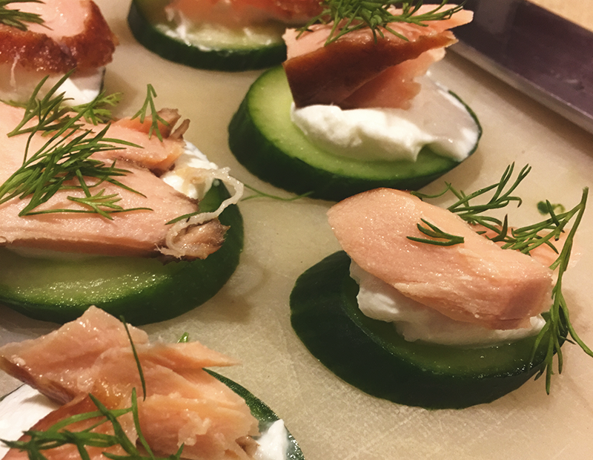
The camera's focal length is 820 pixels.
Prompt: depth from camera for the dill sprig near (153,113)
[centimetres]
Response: 15.7

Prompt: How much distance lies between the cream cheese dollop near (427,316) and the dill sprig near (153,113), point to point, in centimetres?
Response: 6.4

